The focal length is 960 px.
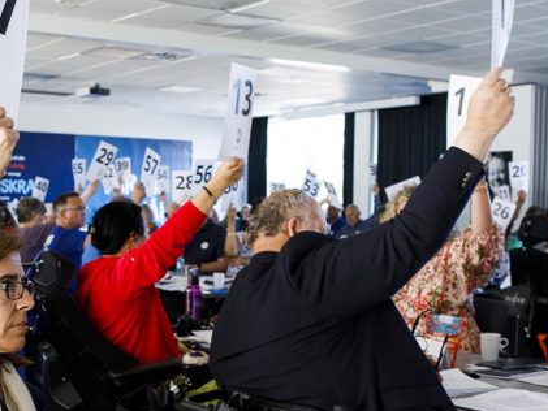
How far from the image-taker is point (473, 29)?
9749mm

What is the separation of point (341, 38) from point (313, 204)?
7809 mm

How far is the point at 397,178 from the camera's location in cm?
1569

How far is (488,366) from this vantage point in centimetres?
329

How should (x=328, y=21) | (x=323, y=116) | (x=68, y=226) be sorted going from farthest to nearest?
(x=323, y=116), (x=328, y=21), (x=68, y=226)

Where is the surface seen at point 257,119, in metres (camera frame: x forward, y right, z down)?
(18.64, -0.33, -1.64)

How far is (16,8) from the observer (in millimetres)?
1848

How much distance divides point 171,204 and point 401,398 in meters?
10.3

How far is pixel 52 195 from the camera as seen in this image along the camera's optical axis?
1712cm

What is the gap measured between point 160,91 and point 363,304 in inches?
517

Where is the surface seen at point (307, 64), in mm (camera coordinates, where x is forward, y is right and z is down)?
(11599, 392, -1658)

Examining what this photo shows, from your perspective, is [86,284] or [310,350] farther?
[86,284]

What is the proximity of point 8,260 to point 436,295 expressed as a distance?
2.40 metres

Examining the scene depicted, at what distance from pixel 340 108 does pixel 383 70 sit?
4.82m

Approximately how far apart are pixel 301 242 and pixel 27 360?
711mm

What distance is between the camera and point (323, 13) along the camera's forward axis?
29.9 ft

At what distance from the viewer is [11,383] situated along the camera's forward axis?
5.61 feet

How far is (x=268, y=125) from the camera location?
731 inches

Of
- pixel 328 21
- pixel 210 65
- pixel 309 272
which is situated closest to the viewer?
pixel 309 272

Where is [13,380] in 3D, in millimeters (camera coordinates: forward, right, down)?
(1715, -474, 318)

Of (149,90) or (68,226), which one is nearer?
(68,226)

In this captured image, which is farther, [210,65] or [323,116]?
[323,116]

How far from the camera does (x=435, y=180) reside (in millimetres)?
2069
